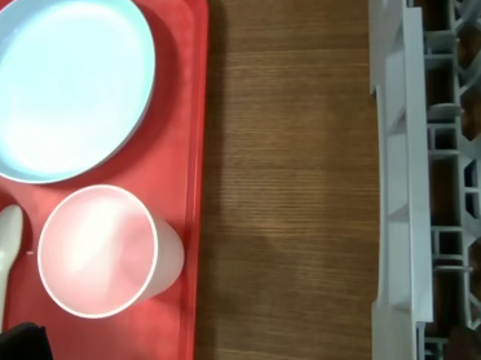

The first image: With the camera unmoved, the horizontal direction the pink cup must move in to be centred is right.
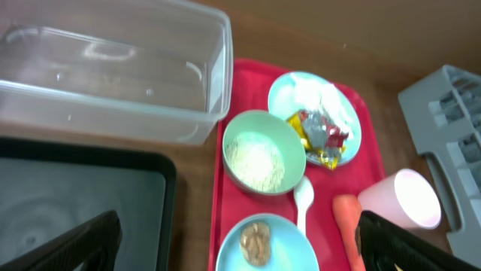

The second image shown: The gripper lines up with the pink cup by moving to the right.
